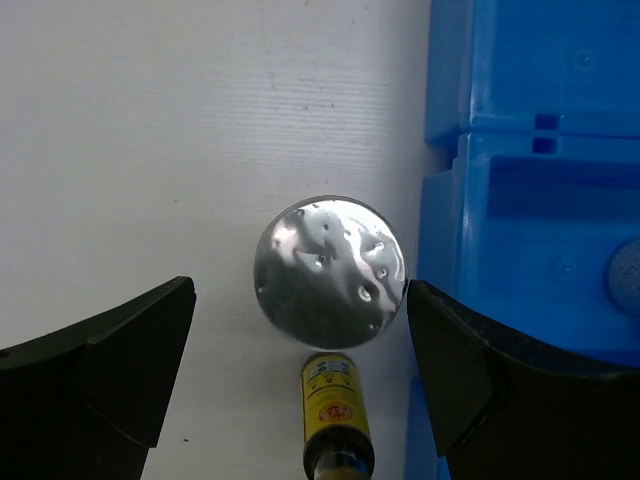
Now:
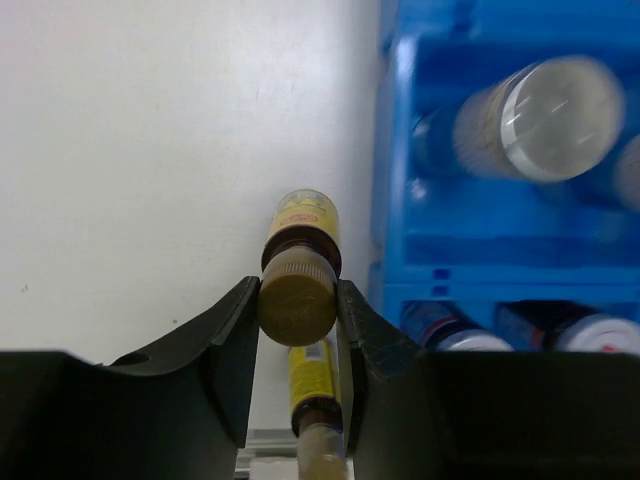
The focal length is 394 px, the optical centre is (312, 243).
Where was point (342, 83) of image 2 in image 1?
[383, 175]
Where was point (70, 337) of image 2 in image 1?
hidden
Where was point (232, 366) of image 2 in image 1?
on the gripper
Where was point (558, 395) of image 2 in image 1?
on the gripper
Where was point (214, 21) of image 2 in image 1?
[241, 108]
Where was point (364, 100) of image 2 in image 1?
[408, 194]
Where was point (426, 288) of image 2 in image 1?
hidden
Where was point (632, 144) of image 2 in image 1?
out of view
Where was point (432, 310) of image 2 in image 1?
hidden
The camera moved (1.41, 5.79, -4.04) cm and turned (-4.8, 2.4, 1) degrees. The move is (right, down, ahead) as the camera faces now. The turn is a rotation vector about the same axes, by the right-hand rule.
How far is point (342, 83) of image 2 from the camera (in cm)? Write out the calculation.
Match in image 1: (383, 175)
Lens distortion: small
Without the rotation = (383, 175) rotated by (4.8, -2.4, -1) degrees = (366, 140)
Shift in y = 140 − 83 = 57 px
Pixels from centre = 140 − 243 = -103 px
Depth = (focal length × move down − pixels from centre × move ahead) / shift = (394 × 5.79 − (-103) × (-4.04)) / 57 = (2281.26 − 416.12) / 57 = 1865.14 / 57 = 32.7 cm
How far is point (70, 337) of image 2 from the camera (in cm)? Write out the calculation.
Match in image 1: hidden, so can't triangulate
Estimated depth ≈ 34.9 cm
